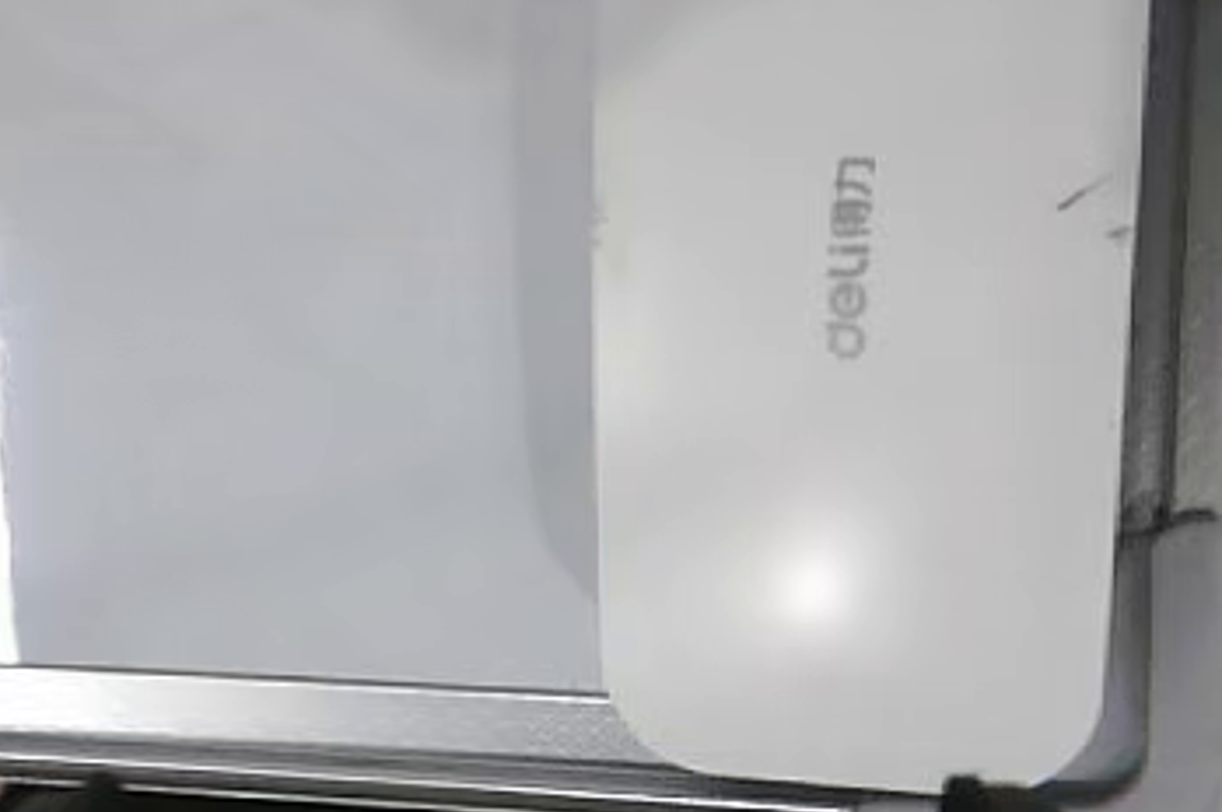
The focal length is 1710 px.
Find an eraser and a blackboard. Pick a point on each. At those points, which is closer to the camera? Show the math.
Eraser: pixel (877, 397), depth ≈ 19.8 cm
Blackboard: pixel (106, 222), depth ≈ 25.4 cm
Comparison: 19.8 < 25.4
Closer: eraser
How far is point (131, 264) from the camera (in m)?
0.254
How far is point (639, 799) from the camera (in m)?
0.244
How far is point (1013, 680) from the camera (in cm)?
20.5
